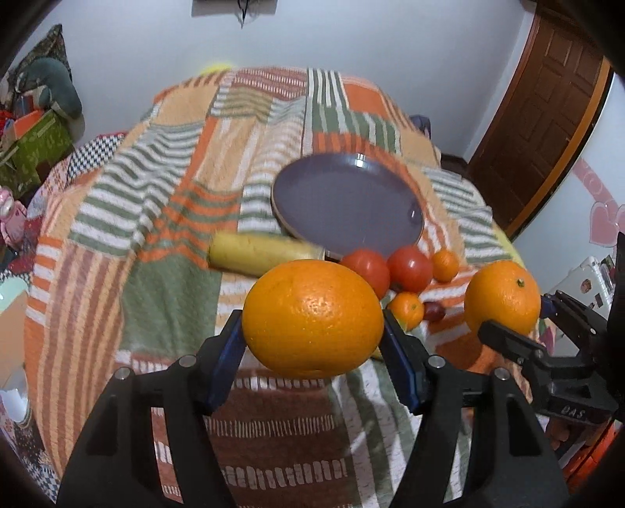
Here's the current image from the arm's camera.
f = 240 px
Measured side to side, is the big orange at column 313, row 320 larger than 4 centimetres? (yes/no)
yes
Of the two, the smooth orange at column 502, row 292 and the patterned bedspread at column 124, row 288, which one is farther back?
the patterned bedspread
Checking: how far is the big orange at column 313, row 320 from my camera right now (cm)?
~8.7 centimetres
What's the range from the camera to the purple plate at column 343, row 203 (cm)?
~30.4 centimetres
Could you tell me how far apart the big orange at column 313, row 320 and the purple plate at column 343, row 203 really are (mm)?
~237 millimetres
